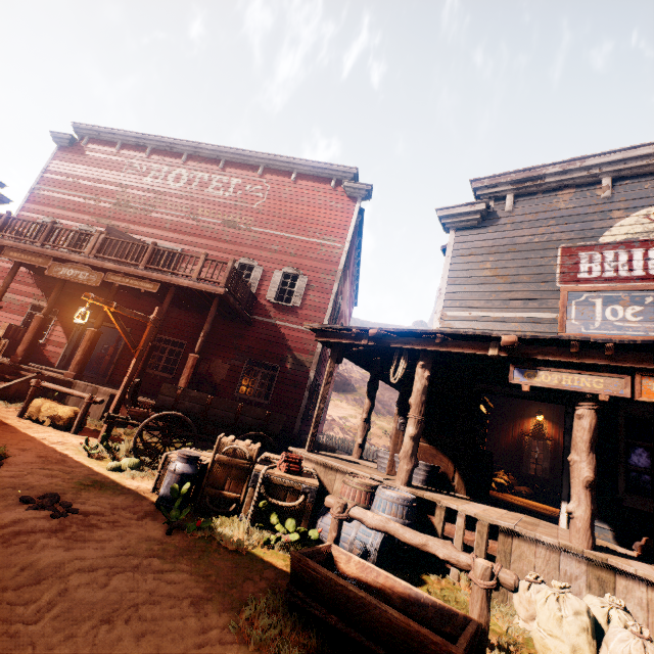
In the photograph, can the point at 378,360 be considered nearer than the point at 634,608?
No

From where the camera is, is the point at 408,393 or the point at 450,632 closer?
the point at 450,632

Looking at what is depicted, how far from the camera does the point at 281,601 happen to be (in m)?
2.86

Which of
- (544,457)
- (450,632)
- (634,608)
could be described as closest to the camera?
(450,632)

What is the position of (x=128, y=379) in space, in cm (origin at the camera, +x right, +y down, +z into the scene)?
(-476, 126, 783)

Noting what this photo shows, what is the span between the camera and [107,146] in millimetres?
16719

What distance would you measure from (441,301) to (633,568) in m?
5.85

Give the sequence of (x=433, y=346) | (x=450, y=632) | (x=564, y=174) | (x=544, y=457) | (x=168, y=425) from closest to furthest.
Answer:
(x=450, y=632)
(x=433, y=346)
(x=168, y=425)
(x=564, y=174)
(x=544, y=457)

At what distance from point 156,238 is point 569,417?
16121mm

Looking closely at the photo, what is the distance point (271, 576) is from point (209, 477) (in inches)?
72.6

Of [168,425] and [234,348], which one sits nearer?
[168,425]

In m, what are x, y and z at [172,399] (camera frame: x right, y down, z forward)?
(-3.15, 1.47, 6.66)

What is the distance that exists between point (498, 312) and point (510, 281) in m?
0.82

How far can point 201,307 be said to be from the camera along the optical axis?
524 inches

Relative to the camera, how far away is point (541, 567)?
4.30 m

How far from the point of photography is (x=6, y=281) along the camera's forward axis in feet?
37.7

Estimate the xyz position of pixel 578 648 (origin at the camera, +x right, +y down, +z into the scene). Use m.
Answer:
(2.50, 3.19, 3.25)

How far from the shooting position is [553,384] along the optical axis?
16.1ft

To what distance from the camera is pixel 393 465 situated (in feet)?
22.3

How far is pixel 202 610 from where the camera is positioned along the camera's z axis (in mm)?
2705

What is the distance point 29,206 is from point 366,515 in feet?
68.3

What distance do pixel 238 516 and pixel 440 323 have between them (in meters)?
6.17

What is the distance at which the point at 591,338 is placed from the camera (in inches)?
190
